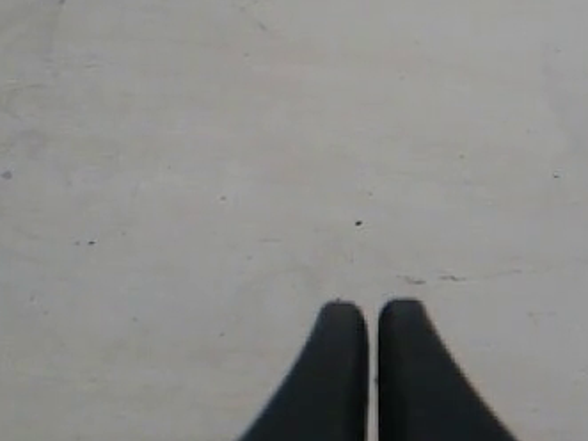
How far does point x=80, y=168 sit from point x=578, y=105? [centimetres]
=> 24.4 cm
Which is the more distant of point x=578, y=105 and point x=256, y=301?
=> point x=578, y=105
Depth estimate for point x=308, y=52, please. [centimetres]
=> 46.1 cm
